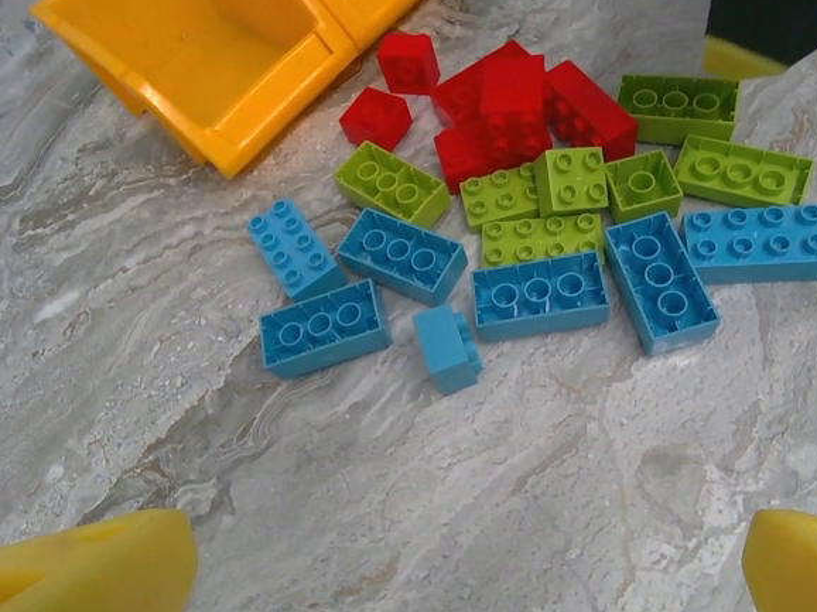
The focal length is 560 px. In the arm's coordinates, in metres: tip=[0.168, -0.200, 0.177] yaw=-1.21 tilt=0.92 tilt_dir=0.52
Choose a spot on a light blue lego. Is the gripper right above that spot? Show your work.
Light blue lego: pixel (765, 243)
Spot straight below the gripper: (547, 581)
Error right in the image ≈ 0.113 m
Error up in the image ≈ 0.142 m
Image right, in the arm's axes = (cos(yaw), sin(yaw)) = (cos(-1.21), sin(-1.21)) = (0.353, -0.936)
Image up, in the arm's axes = (-sin(yaw), cos(yaw)) = (0.936, 0.353)
Move = error right × image right + error up × image up = 0.113 × (0.353, -0.936) + 0.142 × (0.936, 0.353) = (0.173, -0.056) m
Target = tip + move = (0.168, -0.200) + (0.173, -0.056) = (0.341, -0.256) m
Distance to move = √(0.173² + (-0.056)²) = 0.182 m
Lined up (within 0.02 m)? 0.182 ≥ 0.02, so no
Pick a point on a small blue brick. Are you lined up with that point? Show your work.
Small blue brick: pixel (297, 255)
Spot straight below the gripper: (547, 581)
Error right in the image ≈ -0.125 m
Error up in the image ≈ 0.167 m
Image right, in the arm's axes = (cos(yaw), sin(yaw)) = (cos(-1.21), sin(-1.21)) = (0.353, -0.936)
Image up, in the arm's axes = (-sin(yaw), cos(yaw)) = (0.936, 0.353)
Move = error right × image right + error up × image up = -0.125 × (0.353, -0.936) + 0.167 × (0.936, 0.353) = (0.112, 0.176) m
Target = tip + move = (0.168, -0.200) + (0.112, 0.176) = (0.280, -0.024) m
Distance to move = √(0.112² + 0.176²) = 0.209 m
Lined up (within 0.02 m)? 0.209 ≥ 0.02, so no
